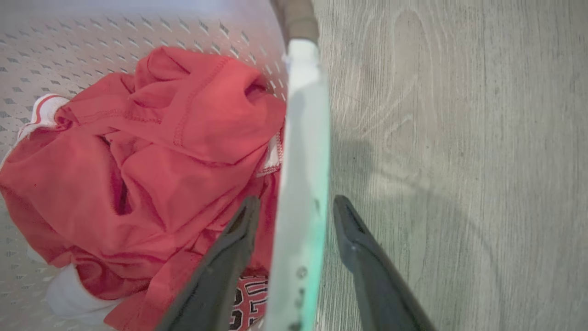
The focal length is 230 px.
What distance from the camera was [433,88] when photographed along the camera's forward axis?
0.205m

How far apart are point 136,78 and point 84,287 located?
0.512 ft

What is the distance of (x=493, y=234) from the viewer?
0.614ft

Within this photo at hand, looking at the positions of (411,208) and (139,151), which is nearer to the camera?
(139,151)

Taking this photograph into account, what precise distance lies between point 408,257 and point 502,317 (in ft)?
0.299

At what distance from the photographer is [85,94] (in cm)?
16.5

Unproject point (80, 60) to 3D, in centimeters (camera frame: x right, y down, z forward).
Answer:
(-15.6, -7.7, 16.1)

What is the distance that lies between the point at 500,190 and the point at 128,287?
313mm

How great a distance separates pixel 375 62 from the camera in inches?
8.47

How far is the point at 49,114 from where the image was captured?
18.4 centimetres

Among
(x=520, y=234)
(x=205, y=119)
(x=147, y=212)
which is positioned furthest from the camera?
(x=520, y=234)

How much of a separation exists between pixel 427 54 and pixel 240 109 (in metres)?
0.189

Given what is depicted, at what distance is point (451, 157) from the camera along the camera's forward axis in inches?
7.79

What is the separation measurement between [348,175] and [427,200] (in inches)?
2.81

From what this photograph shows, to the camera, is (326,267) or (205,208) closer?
(205,208)

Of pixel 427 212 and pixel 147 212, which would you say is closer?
pixel 147 212

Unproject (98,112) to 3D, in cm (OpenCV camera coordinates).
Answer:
(-13.8, -3.7, 15.8)

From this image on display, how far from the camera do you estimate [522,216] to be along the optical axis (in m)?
0.184

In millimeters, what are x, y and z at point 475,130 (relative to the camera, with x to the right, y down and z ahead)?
(163, -30, 197)

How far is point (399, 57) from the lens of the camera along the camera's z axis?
0.212 meters

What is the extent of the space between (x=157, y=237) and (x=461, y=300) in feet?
0.810

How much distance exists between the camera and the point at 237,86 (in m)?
0.128

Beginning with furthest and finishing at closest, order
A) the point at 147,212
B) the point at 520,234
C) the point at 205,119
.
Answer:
the point at 520,234 → the point at 147,212 → the point at 205,119
